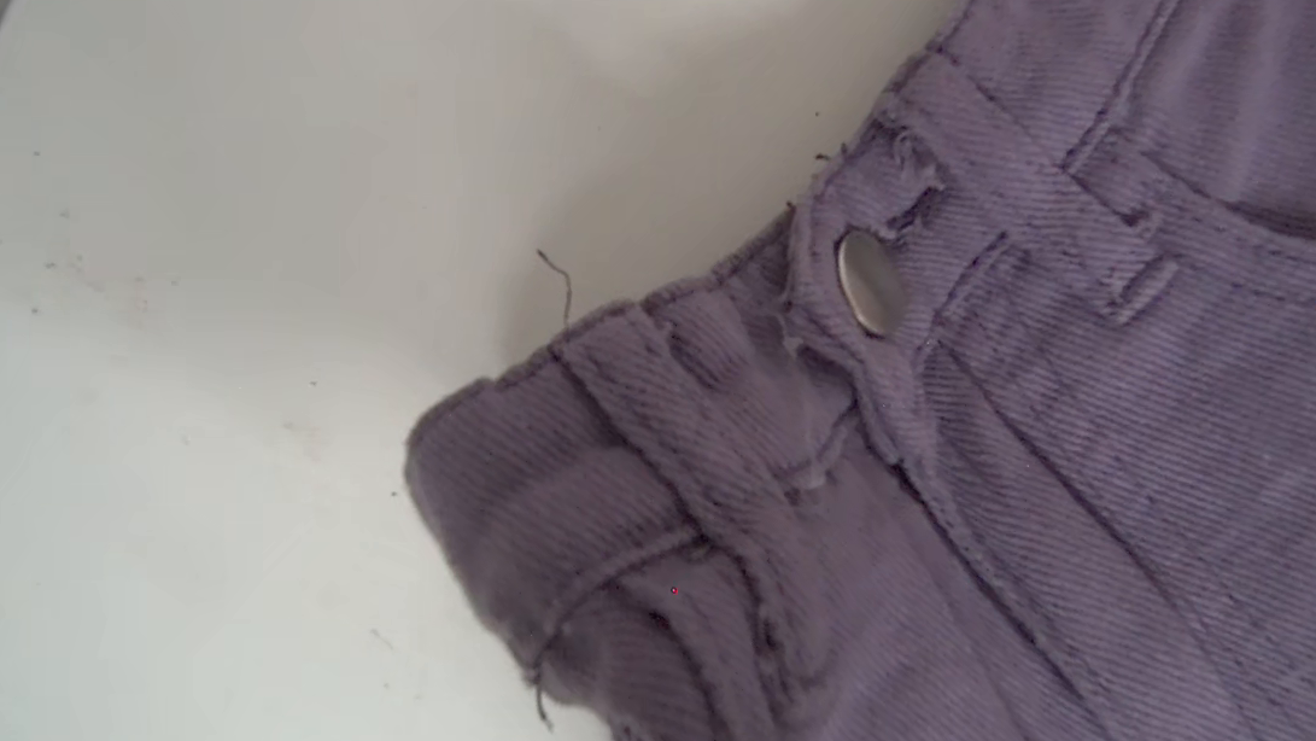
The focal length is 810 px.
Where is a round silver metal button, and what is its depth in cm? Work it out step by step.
Pixel: (866, 286)
Edge pixels: (845, 235), (894, 332)
Size in pixels = sqrt((894 - 845)**2 + (332 - 235)**2) = 109 px
Real size ~ 1.8 cm
Depth = focal length * real size / size in pixels = 810 * 1.8 / 109 = 13.4 cm
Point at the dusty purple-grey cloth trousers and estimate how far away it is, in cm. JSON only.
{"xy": [1286, 508], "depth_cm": 14.5}
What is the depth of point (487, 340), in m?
0.15
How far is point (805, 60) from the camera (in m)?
0.16
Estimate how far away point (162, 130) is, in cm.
14.5
